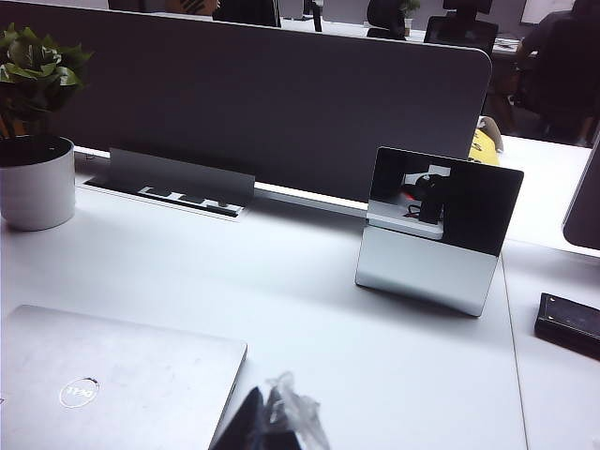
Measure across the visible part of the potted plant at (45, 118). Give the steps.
Real size ~ 32.8 cm
Edge pixels: (45, 37), (45, 228)
Apparent size = 228 - 37 = 191 px
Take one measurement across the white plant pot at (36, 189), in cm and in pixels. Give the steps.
Real size ~ 17.0 cm
Edge pixels: (37, 138), (37, 230)
Apparent size = 230 - 138 = 92 px
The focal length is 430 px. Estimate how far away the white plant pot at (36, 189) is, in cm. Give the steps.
Distance from the camera = focal length * real size / apparent size = 430 * 17.0 / 92 = 79.5 cm
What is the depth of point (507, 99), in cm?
350.0
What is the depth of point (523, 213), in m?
0.969
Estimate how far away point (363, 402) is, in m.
0.511
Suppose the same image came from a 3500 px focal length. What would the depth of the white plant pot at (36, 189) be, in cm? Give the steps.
Distance from the camera = focal length * real size / apparent size = 3500 * 17.0 / 92 = 646.7 cm
